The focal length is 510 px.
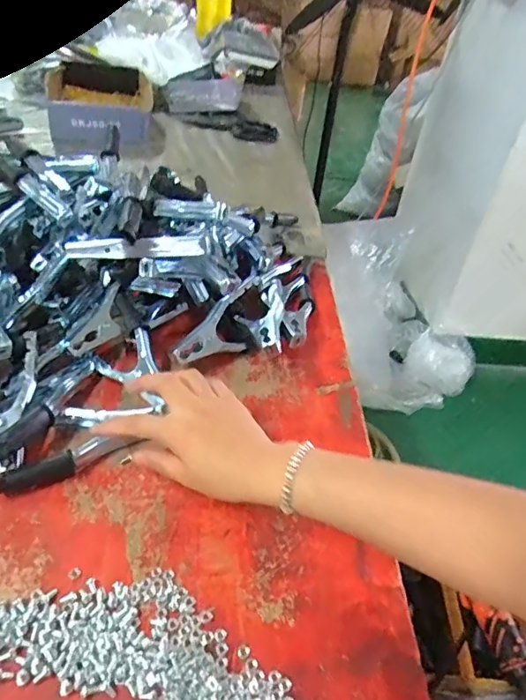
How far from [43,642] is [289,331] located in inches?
14.56

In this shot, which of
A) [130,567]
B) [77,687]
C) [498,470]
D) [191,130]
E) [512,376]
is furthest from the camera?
[512,376]

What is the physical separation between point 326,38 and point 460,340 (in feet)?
4.100

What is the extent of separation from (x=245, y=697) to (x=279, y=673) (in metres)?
0.028

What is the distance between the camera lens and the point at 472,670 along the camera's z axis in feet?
2.000

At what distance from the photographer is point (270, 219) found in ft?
2.591

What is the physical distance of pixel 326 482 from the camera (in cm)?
34.9

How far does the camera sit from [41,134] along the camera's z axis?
3.541ft

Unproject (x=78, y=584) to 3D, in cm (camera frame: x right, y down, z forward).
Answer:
(-13.6, 17.2, 37.2)

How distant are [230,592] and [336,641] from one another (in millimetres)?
84

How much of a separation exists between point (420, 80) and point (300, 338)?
2360 mm

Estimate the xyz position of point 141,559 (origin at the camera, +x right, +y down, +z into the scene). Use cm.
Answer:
(-9.4, 16.3, 39.3)

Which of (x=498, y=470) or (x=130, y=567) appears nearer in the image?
(x=130, y=567)

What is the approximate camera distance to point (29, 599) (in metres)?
0.360

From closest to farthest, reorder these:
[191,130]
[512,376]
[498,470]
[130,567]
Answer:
[130,567]
[191,130]
[498,470]
[512,376]

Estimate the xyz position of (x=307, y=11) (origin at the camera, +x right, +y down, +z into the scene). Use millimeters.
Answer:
(172, -1309, 1953)

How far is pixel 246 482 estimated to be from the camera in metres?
0.373

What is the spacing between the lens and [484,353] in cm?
192.5

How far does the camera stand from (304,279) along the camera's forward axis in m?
0.703

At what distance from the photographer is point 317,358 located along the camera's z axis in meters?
0.608

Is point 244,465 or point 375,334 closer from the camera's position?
point 244,465

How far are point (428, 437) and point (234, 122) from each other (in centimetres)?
111.2

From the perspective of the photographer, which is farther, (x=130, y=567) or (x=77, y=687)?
(x=130, y=567)
